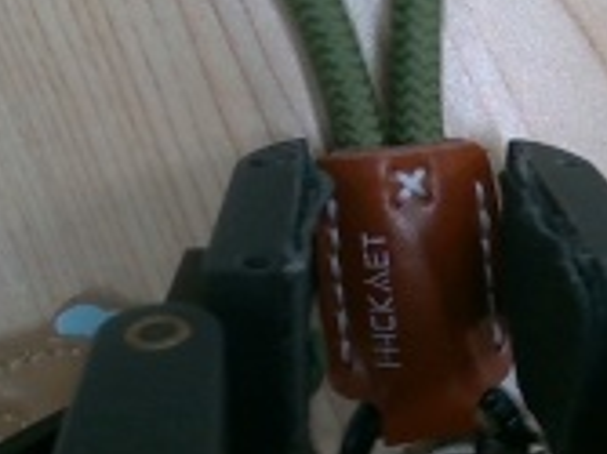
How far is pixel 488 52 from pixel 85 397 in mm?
74

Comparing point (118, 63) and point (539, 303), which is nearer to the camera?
point (539, 303)

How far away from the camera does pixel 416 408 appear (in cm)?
9.1

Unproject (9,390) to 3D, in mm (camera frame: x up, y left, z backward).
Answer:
(-22, 39, -110)

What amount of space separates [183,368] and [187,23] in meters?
0.057

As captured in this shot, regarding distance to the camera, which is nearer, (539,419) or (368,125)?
(539,419)

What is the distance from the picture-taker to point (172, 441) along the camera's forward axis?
5.9cm

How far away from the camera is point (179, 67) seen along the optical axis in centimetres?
10.7

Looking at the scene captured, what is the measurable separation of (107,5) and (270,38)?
0.073 ft

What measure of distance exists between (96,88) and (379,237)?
0.153 ft

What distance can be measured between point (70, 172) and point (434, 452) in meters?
0.063

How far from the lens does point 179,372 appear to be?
0.065m

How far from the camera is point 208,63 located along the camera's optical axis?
107 millimetres

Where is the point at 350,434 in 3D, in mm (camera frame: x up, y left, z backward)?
(-28, -6, -108)

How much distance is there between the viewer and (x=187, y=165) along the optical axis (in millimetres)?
109

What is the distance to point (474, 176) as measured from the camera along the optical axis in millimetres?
87

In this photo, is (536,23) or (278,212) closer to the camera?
(278,212)

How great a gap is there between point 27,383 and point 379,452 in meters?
0.049

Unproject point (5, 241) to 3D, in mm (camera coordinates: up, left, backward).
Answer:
(-2, 40, -110)

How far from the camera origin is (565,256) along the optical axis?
0.074m

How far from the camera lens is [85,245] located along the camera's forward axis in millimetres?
110
